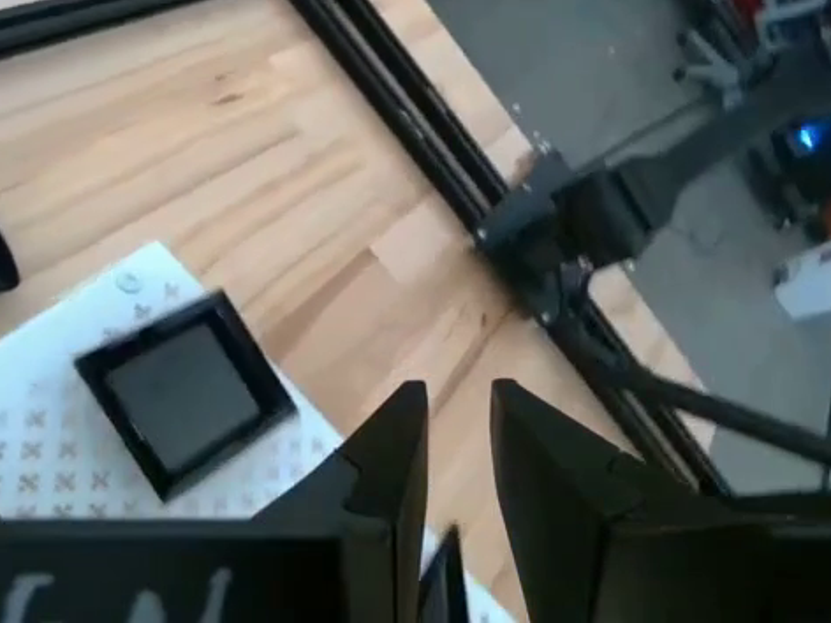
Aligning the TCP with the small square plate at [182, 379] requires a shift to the left.
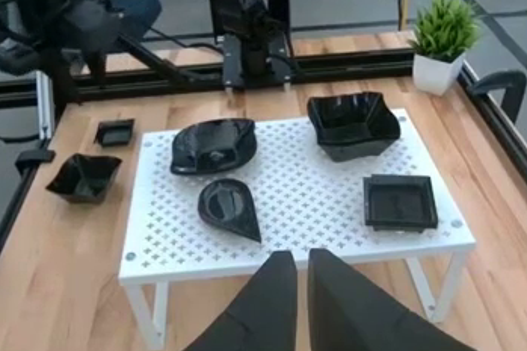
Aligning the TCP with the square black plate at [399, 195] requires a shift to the right.
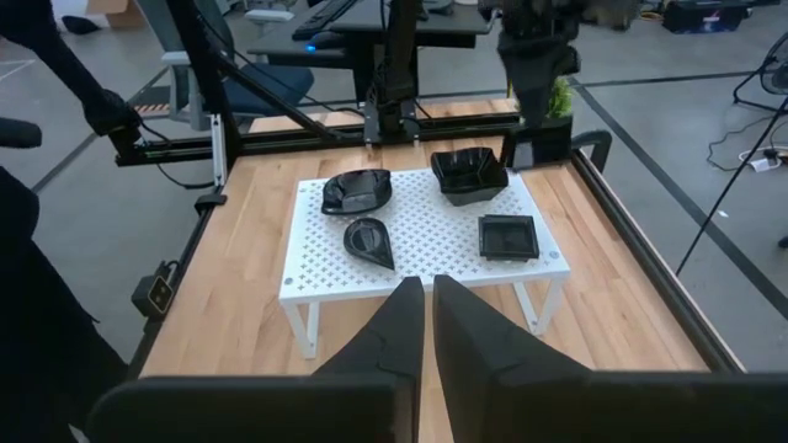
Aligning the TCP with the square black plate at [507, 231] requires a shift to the right.
